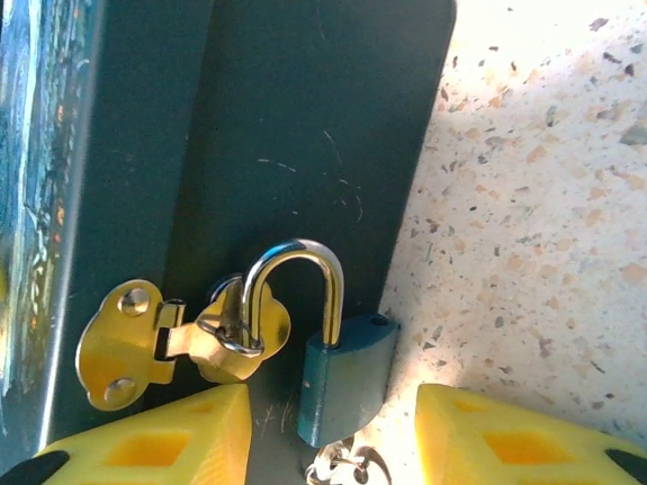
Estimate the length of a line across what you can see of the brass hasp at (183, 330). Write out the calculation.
Actual size ~ 3.8 cm
Edge pixels: (77, 356), (284, 307)
Size in the image = sqrt((284 - 77)**2 + (356 - 307)**2) = 213 px
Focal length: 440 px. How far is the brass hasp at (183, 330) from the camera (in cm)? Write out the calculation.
Depth = focal length * actual size / size in the image = 440 * 3.8 / 213 = 7.8 cm
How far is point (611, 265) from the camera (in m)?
0.076
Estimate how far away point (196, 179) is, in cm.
7.2
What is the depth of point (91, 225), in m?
0.062
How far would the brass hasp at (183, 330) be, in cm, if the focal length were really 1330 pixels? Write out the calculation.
Depth = focal length * actual size / size in the image = 1330 * 3.8 / 213 = 23.7 cm
